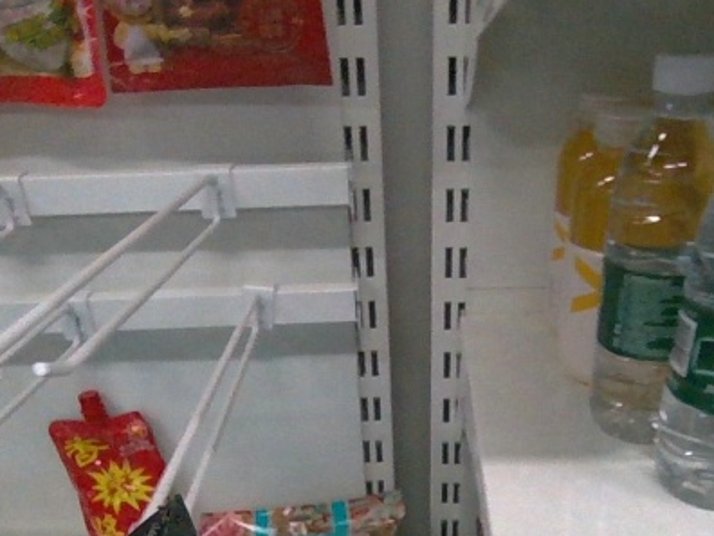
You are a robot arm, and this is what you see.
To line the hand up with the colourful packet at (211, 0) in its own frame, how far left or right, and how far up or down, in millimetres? 134 millimetres to the left; 38 millimetres up
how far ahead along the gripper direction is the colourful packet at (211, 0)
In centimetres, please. 42.2 centimetres
